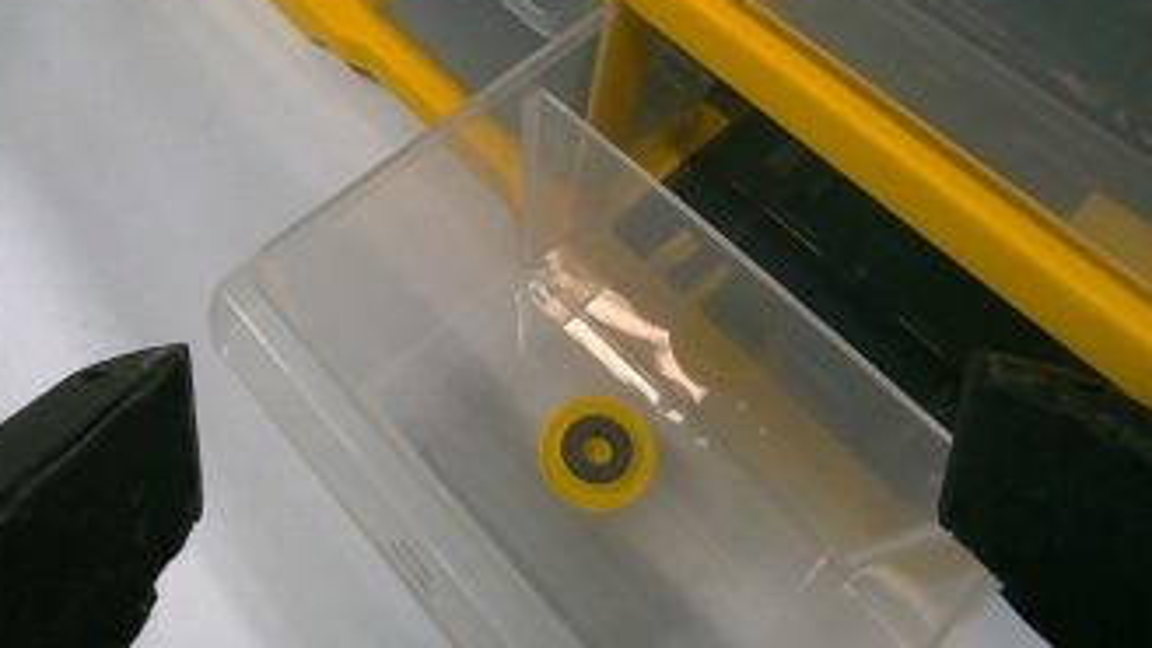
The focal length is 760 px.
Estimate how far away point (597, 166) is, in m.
0.157
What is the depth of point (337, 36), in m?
0.267
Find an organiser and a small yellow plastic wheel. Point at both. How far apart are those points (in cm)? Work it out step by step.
Organiser: at (460, 320), depth ≈ 23.9 cm
Small yellow plastic wheel: at (600, 464), depth ≈ 18.9 cm
Difference in the image plane ≈ 5.1 cm
Depth difference = 23.9 − 18.9 = 5.0 cm
Total distance = √(difference in the image plane² + depth difference²) = √(5.1² + 5.0²) = 7.1 cm
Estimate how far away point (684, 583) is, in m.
0.206
